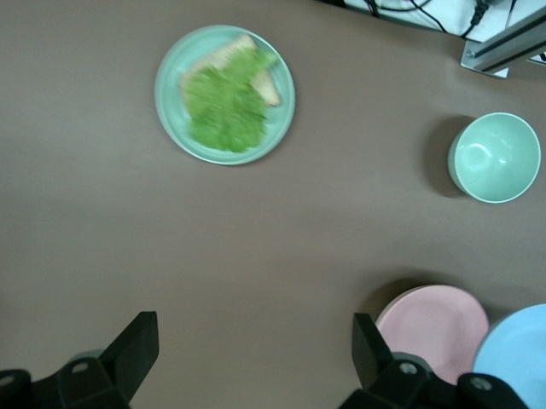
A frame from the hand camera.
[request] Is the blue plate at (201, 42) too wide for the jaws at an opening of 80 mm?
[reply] Yes
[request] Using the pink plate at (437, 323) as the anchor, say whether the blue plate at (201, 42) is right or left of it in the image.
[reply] Left
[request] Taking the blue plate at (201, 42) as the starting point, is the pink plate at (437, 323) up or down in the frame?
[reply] Down
